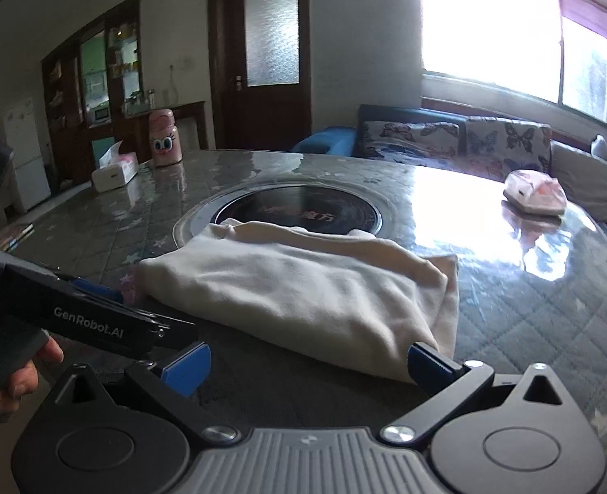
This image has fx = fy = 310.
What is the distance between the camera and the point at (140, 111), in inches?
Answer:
About 86.6 in
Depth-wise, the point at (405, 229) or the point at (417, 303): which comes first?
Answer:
The point at (417, 303)
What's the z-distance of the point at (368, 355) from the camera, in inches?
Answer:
About 7.1 in
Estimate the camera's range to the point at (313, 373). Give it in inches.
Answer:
About 7.8 in
